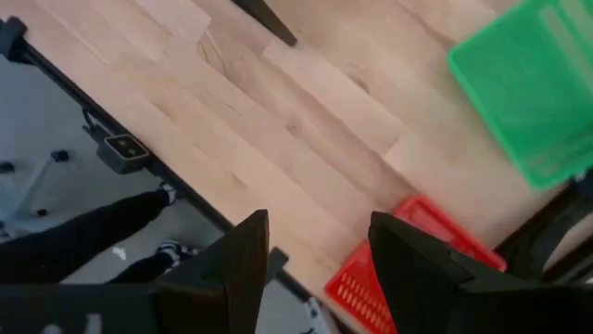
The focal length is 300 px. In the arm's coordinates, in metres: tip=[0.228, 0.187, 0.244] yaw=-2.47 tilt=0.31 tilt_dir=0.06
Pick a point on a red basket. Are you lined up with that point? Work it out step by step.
Red basket: pixel (353, 288)
Going straight down, the gripper lands at: (357, 145)
Error right in the picture ~ 0.003 m
Error up in the picture ~ -0.172 m
Picture right, in the arm's axes = (cos(yaw), sin(yaw)) = (cos(-2.47), sin(-2.47)) = (-0.783, -0.622)
Picture up, in the arm's axes = (-sin(yaw), cos(yaw)) = (0.622, -0.783)
Move = error right * picture right + error up * picture up = 0.003 * (-0.783, -0.622) + (-0.172) * (0.622, -0.783) = (-0.109, 0.133) m
Target = tip + move = (0.228, 0.187) + (-0.109, 0.133) = (0.119, 0.320) m
Distance to move = sqrt((-0.109)**2 + 0.133**2) = 0.172 m
Lined up (within 0.02 m)? 0.172 >= 0.02, so no
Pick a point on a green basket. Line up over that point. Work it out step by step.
Green basket: pixel (522, 65)
Going straight down, the gripper lands at: (357, 145)
Error right in the picture ~ 0.162 m
Error up in the picture ~ 0.087 m
Picture right, in the arm's axes = (cos(yaw), sin(yaw)) = (cos(-2.47), sin(-2.47)) = (-0.783, -0.622)
Picture up, in the arm's axes = (-sin(yaw), cos(yaw)) = (0.622, -0.783)
Move = error right * picture right + error up * picture up = 0.162 * (-0.783, -0.622) + 0.087 * (0.622, -0.783) = (-0.073, -0.169) m
Target = tip + move = (0.228, 0.187) + (-0.073, -0.169) = (0.155, 0.018) m
Distance to move = sqrt((-0.073)**2 + (-0.169)**2) = 0.184 m
Lined up to begin with (within 0.02 m)? 0.184 >= 0.02, so no
